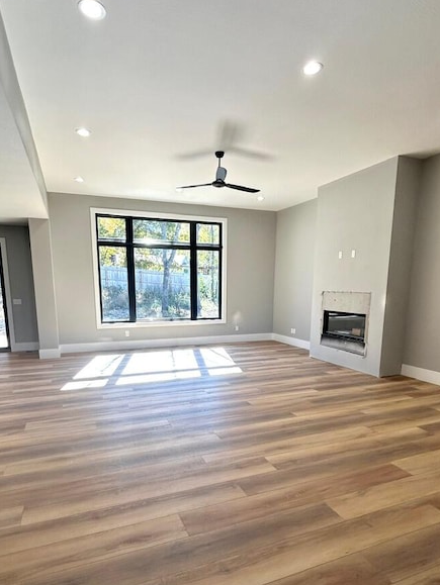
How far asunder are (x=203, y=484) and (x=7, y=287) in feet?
20.4

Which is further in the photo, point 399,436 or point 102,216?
point 102,216

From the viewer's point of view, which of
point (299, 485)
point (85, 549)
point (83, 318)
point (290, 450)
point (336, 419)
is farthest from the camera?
point (83, 318)

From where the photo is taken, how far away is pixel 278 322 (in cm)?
778

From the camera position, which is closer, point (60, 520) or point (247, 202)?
point (60, 520)

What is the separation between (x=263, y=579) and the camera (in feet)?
4.26

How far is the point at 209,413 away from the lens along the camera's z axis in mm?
3239

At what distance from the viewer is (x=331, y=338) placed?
5.73 m

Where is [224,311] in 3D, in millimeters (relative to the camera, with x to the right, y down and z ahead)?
(84, 518, 7520)

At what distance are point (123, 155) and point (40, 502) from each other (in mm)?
4098

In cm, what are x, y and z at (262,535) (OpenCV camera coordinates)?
(22, 128, 156)

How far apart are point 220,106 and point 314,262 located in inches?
145

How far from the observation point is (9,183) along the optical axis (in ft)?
13.0

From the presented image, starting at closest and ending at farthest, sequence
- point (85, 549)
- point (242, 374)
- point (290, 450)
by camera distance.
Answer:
point (85, 549) < point (290, 450) < point (242, 374)

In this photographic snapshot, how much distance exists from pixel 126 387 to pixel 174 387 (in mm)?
614

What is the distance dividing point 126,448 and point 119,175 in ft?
13.9

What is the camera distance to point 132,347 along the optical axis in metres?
6.71

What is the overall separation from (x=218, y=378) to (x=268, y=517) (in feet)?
9.51

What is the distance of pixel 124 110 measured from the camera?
3.50 metres

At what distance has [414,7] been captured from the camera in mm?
2383

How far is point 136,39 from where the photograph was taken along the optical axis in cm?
260

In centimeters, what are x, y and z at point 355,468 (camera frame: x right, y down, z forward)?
(97, 127, 224)

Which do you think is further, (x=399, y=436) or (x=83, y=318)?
(x=83, y=318)
